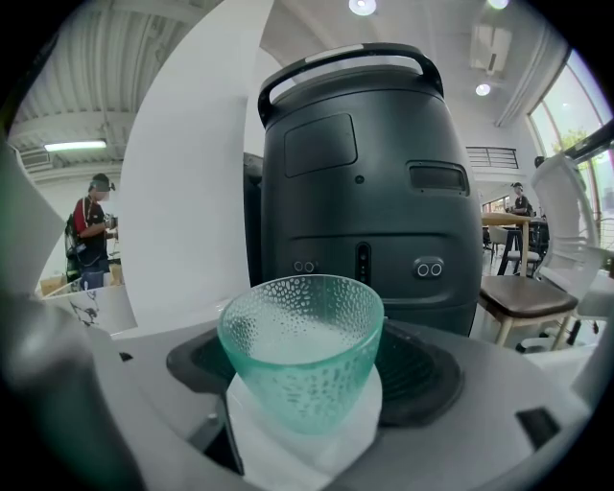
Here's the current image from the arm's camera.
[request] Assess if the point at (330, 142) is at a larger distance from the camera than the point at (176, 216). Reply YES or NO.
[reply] YES
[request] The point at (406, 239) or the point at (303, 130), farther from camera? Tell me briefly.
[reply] The farther one is the point at (303, 130).
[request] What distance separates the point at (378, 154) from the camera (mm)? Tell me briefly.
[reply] Looks like 215 mm.
